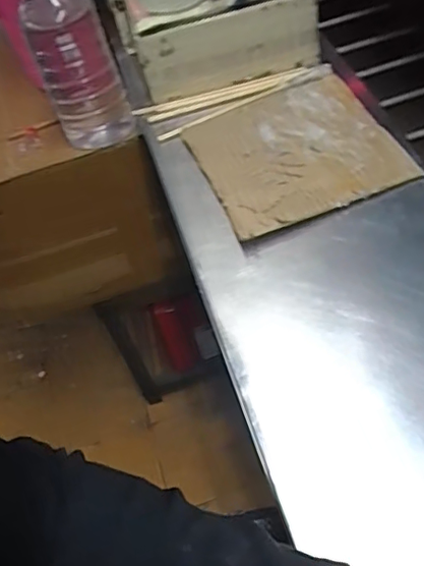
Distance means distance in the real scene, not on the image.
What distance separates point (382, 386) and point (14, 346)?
4.245ft

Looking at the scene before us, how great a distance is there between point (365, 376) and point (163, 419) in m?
0.974

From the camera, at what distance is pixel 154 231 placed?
35.68 inches

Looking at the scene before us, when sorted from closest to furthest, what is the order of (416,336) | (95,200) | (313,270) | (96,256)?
(416,336) → (313,270) → (95,200) → (96,256)

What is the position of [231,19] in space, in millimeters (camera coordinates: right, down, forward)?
(21, -268, 605)

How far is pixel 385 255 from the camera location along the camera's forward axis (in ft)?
1.569

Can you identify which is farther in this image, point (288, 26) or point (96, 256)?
point (96, 256)

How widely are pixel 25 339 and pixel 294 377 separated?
4.023 feet

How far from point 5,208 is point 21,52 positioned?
0.276 meters

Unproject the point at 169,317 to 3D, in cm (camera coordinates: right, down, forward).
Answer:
(-8.2, 6.7, 114.3)

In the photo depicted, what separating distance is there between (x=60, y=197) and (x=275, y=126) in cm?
34.7

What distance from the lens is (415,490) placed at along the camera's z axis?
0.358 m

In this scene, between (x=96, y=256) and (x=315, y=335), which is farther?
(x=96, y=256)

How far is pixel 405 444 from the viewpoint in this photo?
37.7 cm

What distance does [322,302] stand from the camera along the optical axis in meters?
0.461

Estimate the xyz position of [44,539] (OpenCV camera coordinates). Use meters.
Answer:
(-0.086, 0.132, 0.304)

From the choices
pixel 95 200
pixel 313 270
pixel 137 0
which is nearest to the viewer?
pixel 313 270

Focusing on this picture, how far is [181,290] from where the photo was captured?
1071 mm

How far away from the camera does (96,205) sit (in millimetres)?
836

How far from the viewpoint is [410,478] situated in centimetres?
36.3

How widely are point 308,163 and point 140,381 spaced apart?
0.898 meters

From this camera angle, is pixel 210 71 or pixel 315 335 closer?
pixel 315 335

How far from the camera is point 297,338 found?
1.462 feet
